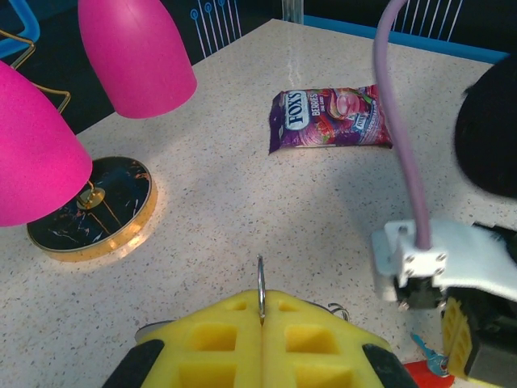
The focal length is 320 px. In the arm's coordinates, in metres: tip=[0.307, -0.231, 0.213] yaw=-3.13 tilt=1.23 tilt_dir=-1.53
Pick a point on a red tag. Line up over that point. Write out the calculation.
Red tag: at (421, 369)
Spot straight below the gripper: below the picture
Offset right in the picture ≈ 0.104 m
Offset up in the picture ≈ 0.029 m
Picture right, in the arm's axes = (cos(yaw), sin(yaw)) = (cos(-3.13), sin(-3.13)) = (-1.000, -0.012)
Picture up, in the arm's axes = (-sin(yaw), cos(yaw)) = (0.012, -1.000)
Move = offset right × picture right + offset up × picture up = 0.104 × (-1.000, -0.012) + 0.029 × (0.012, -1.000) = (-0.104, -0.030) m
New position = tip + move = (0.307, -0.231) + (-0.104, -0.030) = (0.203, -0.261) m
Distance to move = √((-0.104)² + (-0.030)²) = 0.108 m
Lined up before moving (within 0.02 m)? 0.108 ≥ 0.02, so no
